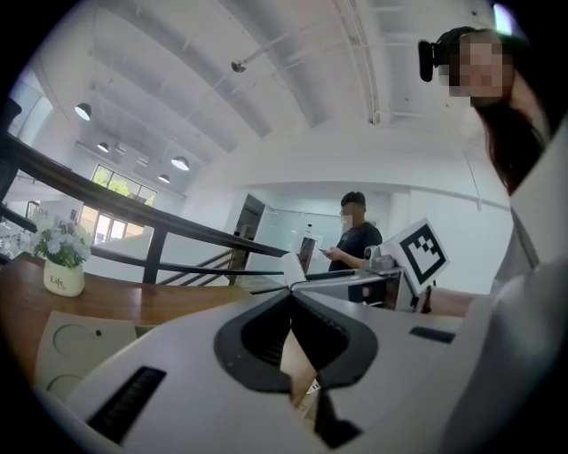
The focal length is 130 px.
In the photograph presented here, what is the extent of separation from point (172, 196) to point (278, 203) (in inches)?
163.58

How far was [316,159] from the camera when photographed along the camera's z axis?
2054 millimetres

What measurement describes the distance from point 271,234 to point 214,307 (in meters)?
3.855

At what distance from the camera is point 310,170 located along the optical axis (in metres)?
2.048

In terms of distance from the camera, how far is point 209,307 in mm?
424

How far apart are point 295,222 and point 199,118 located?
3947 millimetres

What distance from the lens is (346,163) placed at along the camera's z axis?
5.780 ft

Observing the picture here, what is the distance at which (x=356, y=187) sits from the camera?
174.1cm

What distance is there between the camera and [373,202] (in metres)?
3.070

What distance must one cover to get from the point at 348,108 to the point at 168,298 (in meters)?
3.133

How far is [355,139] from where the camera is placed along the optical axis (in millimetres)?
1799

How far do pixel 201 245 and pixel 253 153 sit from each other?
2429 millimetres

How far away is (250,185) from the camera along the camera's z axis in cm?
277.2

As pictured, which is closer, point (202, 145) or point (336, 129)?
point (336, 129)

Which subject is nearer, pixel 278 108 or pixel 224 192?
pixel 278 108

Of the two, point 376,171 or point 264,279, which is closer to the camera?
point 376,171

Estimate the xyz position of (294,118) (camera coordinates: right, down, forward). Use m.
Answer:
(0.178, -2.319, 2.401)

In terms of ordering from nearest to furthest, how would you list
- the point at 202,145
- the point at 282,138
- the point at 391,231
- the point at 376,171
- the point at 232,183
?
the point at 376,171 → the point at 391,231 → the point at 282,138 → the point at 232,183 → the point at 202,145

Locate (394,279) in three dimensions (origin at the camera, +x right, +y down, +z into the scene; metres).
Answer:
(0.117, 0.057, 0.116)

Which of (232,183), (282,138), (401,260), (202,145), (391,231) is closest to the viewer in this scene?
(401,260)

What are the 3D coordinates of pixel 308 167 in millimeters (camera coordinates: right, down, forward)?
(371, -985, 2085)

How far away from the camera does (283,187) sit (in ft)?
8.094

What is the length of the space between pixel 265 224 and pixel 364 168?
11.046 feet
